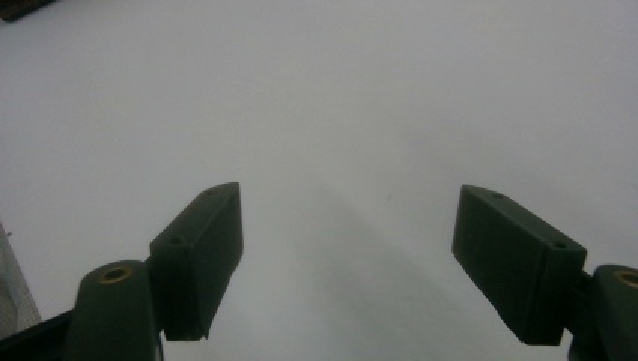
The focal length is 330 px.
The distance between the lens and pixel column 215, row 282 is 8 cm.
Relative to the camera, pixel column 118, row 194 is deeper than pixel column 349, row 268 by 3 cm.
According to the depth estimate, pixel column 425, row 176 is 19 cm from the camera.
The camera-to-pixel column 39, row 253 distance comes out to 19 cm.
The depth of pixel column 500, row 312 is 8 cm.
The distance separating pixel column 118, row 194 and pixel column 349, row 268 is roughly 15 cm.
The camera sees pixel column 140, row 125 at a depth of 23 cm.
